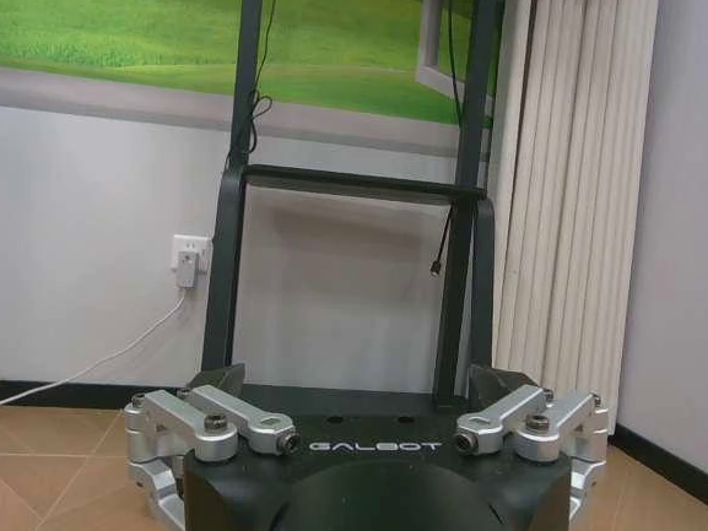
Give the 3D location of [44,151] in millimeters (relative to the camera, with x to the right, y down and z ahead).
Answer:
(-706, -261, 1058)

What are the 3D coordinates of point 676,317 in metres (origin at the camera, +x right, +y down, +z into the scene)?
(0.724, 0.116, 1.101)

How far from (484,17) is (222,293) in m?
0.847

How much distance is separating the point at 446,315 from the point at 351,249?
28.4 centimetres

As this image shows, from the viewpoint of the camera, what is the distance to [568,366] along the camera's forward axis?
1176 mm

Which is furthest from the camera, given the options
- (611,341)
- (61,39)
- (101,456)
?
(611,341)

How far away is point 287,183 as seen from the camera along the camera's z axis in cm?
97.9

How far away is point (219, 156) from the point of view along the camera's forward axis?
3.712 ft

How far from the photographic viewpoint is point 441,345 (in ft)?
3.749

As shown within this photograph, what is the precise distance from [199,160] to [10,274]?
50.7cm

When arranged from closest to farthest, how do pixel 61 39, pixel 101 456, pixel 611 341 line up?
pixel 101 456
pixel 61 39
pixel 611 341

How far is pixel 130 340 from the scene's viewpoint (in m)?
1.132

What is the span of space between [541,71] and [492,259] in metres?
0.486

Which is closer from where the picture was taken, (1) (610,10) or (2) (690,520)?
(2) (690,520)

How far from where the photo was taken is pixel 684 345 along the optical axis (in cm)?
108.1

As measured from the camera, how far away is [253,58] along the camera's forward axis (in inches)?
39.62

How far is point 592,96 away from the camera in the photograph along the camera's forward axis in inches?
45.13

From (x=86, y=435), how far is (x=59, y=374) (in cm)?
20.6

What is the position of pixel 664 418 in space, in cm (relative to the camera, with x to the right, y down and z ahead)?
(70.6, 35.0, 111.6)

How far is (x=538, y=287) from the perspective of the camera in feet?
3.766

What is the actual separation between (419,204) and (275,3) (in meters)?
0.594

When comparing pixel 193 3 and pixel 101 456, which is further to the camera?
pixel 193 3
